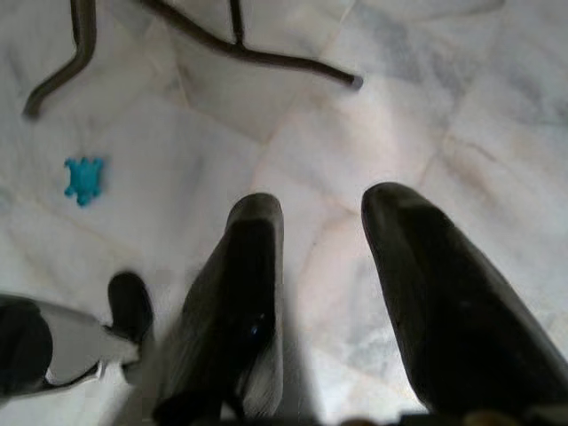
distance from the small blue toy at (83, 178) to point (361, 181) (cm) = 51
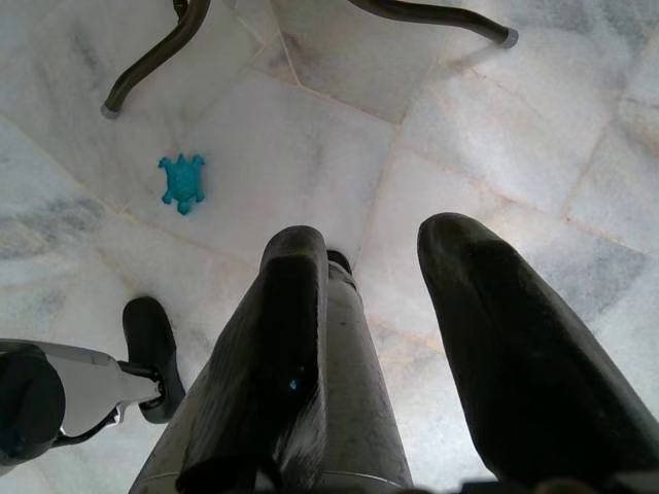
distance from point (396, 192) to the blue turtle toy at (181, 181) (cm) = 33
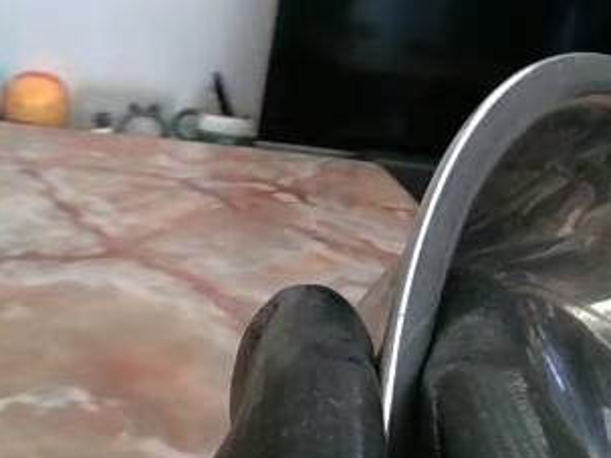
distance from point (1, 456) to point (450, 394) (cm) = 33
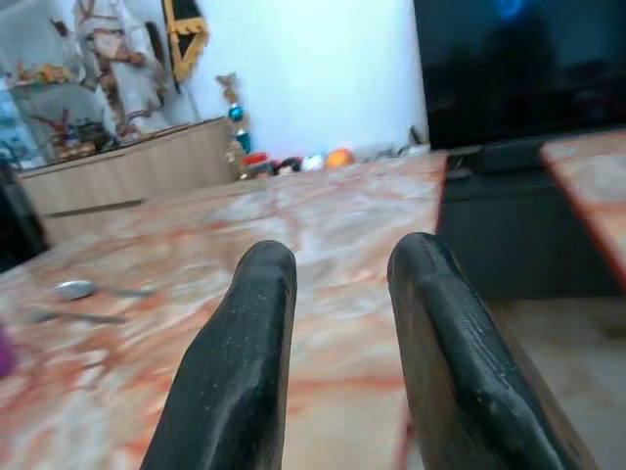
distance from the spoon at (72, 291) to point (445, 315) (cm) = 63
